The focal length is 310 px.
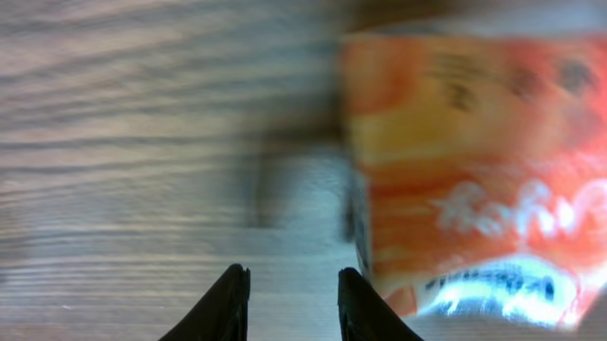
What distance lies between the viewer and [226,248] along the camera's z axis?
11.6cm

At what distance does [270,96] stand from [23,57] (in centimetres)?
7.5

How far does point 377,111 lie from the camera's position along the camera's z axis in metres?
0.082

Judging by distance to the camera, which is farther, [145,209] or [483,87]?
[145,209]

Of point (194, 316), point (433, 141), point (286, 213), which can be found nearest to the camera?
point (194, 316)

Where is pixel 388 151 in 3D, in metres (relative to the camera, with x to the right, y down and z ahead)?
(0.024, -0.005, 0.085)

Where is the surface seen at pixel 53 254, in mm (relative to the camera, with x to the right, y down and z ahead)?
(-107, 37, 132)

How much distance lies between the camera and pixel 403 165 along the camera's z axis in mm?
86

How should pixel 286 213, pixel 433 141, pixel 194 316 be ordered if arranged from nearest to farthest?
pixel 194 316
pixel 433 141
pixel 286 213

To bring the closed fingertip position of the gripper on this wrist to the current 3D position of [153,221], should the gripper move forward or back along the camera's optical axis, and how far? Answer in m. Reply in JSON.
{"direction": "forward", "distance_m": 0.020}

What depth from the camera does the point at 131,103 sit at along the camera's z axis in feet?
0.304

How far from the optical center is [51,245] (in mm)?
129

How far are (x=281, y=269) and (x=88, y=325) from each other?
4.54 inches

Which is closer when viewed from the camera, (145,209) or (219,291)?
(219,291)

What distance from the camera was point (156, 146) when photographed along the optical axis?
9.9 centimetres

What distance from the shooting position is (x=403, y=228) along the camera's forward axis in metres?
0.092

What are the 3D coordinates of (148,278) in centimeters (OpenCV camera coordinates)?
(-6.5, 4.7, 13.1)

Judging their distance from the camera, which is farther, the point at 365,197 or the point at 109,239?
the point at 109,239

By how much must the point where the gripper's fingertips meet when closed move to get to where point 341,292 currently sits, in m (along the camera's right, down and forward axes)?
(0.012, 0.002, -0.003)

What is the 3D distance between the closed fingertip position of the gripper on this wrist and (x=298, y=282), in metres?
0.027

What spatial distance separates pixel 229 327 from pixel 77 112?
0.267ft

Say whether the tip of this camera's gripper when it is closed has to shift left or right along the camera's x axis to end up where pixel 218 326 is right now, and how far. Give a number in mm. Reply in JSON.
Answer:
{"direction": "left", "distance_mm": 17}

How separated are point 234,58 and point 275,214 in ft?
0.169

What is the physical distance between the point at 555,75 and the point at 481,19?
0.022 m

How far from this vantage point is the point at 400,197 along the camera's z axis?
89mm

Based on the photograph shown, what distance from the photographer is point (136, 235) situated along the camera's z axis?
0.119m

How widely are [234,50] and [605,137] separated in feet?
0.316
